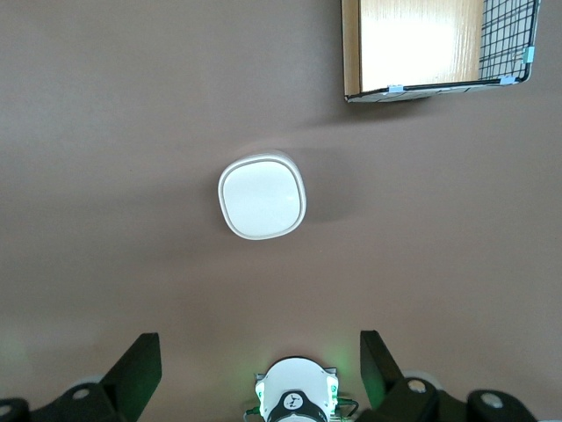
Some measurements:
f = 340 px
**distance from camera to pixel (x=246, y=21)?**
about 580 mm

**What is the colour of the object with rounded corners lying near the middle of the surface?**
White

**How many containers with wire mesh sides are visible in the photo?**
There is one container with wire mesh sides.

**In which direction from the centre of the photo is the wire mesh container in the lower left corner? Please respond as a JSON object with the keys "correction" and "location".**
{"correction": "The wire mesh container is not in the lower left corner.", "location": "upper right"}

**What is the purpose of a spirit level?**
A spirit level is used to check whether a surface is horizontal or vertical.

